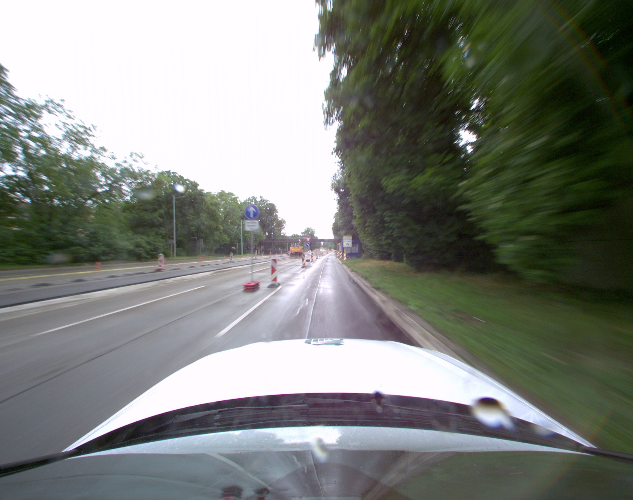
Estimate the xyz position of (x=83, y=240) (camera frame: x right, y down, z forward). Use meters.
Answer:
(-23.41, -0.75, 23.31)

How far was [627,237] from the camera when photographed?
20.5 feet

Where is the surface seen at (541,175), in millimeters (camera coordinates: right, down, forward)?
(3882, -1267, 4174)

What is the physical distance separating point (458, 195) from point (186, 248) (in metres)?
49.0

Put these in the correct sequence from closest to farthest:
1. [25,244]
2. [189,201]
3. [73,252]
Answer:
[25,244], [73,252], [189,201]

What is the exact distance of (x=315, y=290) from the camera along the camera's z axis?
30.2 ft

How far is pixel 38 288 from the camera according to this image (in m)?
10.1

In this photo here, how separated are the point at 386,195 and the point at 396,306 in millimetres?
6255

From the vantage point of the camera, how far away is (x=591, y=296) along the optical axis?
612 centimetres

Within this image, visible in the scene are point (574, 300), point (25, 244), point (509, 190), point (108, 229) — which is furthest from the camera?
point (108, 229)

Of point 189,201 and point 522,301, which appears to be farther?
point 189,201

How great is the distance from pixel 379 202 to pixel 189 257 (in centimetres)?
3921

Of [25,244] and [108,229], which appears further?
[108,229]

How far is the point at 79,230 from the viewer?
75.7 feet

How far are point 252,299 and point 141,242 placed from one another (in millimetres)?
31328

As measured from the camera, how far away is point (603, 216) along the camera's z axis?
6.64 m

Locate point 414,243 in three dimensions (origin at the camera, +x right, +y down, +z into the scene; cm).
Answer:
(368, -19, 927)

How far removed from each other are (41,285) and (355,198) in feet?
48.3

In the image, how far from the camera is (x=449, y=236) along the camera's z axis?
9581 mm

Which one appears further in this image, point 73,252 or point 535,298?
point 73,252

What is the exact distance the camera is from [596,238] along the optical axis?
6.34 m

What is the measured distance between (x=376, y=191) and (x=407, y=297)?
5319 mm

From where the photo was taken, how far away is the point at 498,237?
191 inches
